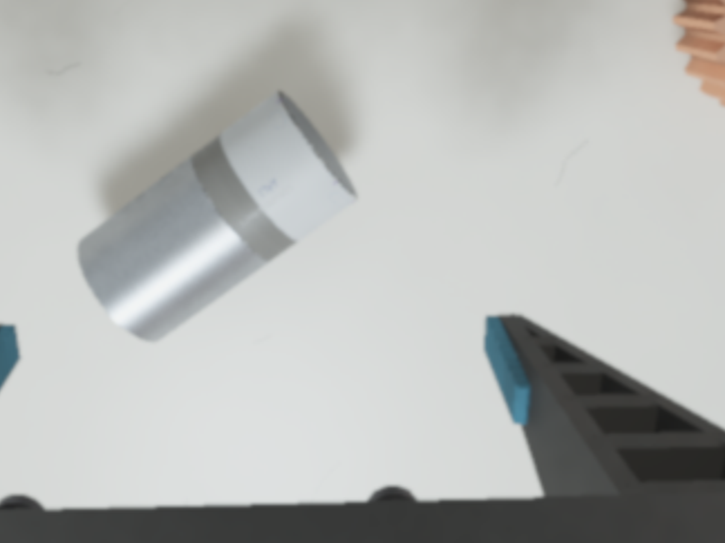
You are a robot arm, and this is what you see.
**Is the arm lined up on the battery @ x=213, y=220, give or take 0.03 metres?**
yes

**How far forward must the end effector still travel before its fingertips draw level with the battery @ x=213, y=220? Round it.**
about 0.02 metres

